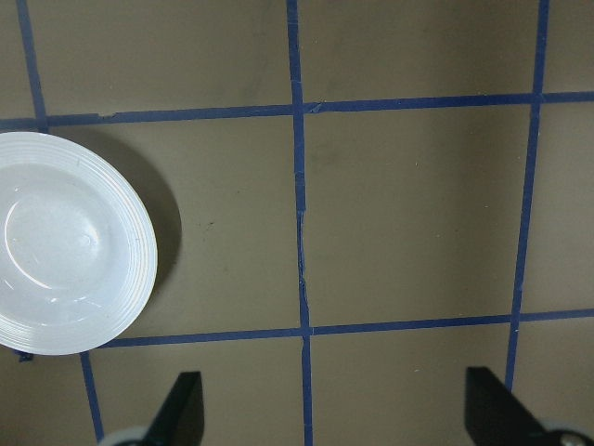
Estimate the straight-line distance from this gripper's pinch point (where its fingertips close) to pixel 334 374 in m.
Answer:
0.36

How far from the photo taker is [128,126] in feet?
1.37

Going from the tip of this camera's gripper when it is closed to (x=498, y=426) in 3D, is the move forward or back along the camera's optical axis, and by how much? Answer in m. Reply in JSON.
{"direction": "back", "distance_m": 0.039}

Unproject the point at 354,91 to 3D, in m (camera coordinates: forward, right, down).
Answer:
(0.418, 0.053, -0.127)

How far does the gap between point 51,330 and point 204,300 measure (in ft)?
0.51

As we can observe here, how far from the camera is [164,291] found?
0.46 meters

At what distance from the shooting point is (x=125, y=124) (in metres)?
0.42

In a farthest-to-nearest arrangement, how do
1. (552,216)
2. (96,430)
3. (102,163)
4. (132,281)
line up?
(96,430) → (552,216) → (132,281) → (102,163)

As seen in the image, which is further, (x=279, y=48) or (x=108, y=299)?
(x=108, y=299)

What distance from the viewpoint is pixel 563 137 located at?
43.8 centimetres

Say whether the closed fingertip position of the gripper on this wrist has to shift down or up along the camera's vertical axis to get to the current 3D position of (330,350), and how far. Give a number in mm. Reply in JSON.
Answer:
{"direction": "down", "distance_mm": 87}

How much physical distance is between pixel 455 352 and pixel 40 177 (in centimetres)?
47.3

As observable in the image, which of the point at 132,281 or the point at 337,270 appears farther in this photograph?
the point at 337,270

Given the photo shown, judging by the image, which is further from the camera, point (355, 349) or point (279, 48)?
point (355, 349)

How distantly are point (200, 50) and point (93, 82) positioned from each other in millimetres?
105

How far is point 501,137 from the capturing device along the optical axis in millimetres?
435

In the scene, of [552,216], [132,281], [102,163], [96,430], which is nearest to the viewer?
[102,163]

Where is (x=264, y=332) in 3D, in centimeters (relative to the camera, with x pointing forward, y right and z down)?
(47.9, -3.9, 12.1)

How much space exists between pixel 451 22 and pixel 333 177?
0.598 feet

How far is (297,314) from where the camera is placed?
0.47 metres

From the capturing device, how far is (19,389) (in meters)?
0.48

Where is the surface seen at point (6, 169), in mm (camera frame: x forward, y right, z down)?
(395, -269, -49)

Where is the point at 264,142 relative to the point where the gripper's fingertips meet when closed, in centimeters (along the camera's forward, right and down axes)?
(26.7, -4.5, -13.7)

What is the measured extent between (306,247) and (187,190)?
0.14 metres

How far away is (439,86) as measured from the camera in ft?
1.38

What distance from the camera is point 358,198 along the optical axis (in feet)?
1.46

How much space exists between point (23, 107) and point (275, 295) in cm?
30.8
